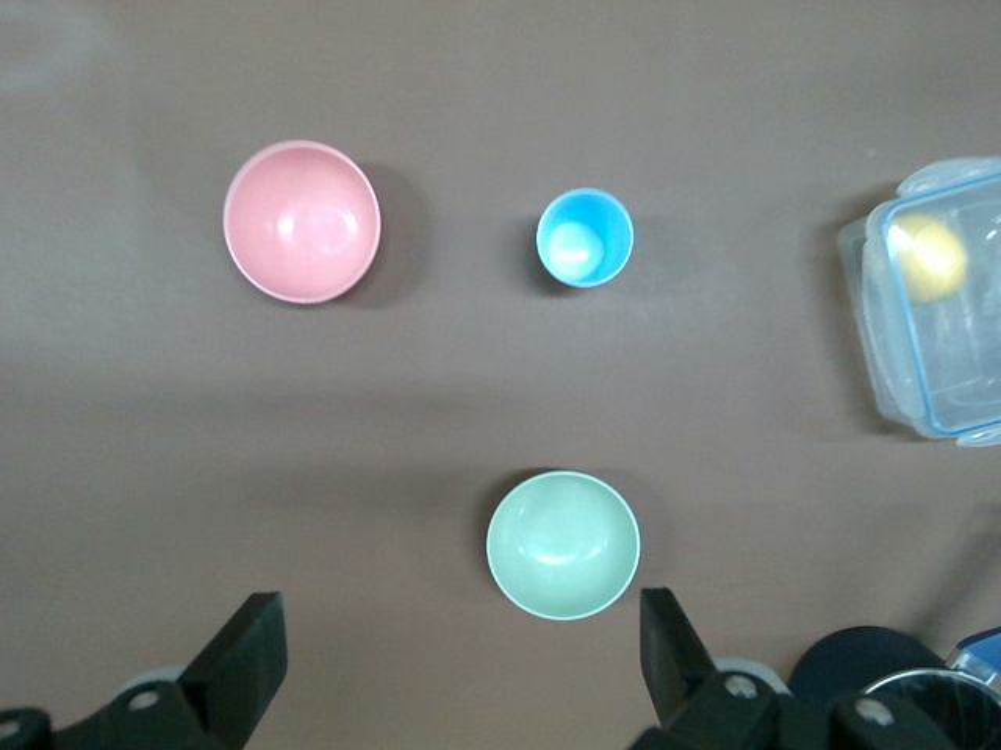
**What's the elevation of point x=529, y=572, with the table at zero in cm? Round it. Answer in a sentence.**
It's 2 cm up.

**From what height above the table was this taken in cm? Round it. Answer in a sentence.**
The camera is at 57 cm.

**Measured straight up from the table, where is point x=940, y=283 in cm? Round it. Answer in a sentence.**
It's 4 cm up.

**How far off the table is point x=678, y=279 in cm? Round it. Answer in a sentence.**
Its height is 0 cm.

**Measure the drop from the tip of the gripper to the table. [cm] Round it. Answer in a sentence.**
The drop is 41 cm.

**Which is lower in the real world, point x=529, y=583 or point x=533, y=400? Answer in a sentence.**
It's point x=533, y=400.

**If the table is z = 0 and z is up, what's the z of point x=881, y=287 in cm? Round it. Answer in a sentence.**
Its height is 5 cm.

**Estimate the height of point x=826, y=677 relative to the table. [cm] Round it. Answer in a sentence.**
Its height is 4 cm.

